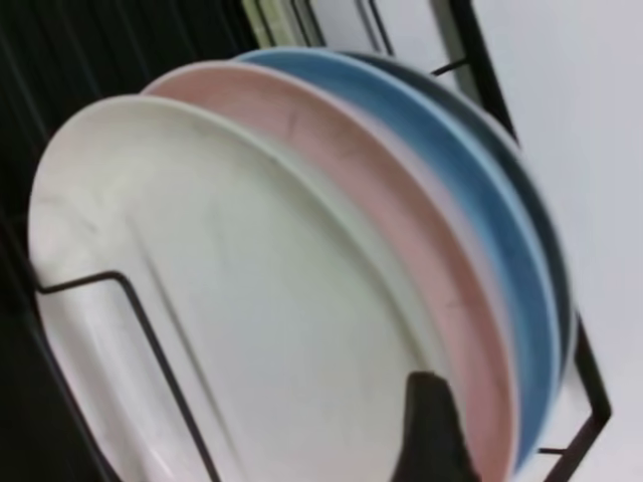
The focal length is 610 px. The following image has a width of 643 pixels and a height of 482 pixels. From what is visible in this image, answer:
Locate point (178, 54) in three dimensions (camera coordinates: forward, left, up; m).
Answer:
(0.335, 0.072, 0.111)

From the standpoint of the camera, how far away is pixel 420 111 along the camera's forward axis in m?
0.180

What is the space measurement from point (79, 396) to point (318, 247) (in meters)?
0.156

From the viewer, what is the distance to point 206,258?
210mm

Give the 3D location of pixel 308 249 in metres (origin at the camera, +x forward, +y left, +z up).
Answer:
(0.170, 0.000, 0.003)

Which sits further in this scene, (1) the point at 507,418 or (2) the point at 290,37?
(2) the point at 290,37

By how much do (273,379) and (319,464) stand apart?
0.031 meters

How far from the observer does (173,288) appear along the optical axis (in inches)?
8.93

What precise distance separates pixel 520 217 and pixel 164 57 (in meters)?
0.224

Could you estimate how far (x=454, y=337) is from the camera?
0.565 ft

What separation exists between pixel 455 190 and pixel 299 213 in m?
0.047

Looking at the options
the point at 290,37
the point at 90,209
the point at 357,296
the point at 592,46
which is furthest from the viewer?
the point at 290,37

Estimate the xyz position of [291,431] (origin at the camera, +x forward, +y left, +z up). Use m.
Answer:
(0.202, 0.006, -0.057)

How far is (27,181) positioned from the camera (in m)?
0.270

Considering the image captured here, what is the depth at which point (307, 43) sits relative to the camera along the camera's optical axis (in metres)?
0.391

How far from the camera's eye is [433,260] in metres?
0.168

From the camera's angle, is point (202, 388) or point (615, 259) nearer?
point (202, 388)

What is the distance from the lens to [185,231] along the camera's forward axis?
21.0 centimetres

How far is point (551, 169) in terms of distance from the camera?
32.1 cm

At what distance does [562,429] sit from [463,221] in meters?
0.258

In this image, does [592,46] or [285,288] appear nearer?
[285,288]

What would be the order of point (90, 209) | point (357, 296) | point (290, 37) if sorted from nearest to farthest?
1. point (357, 296)
2. point (90, 209)
3. point (290, 37)

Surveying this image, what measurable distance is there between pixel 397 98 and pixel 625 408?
0.253 m
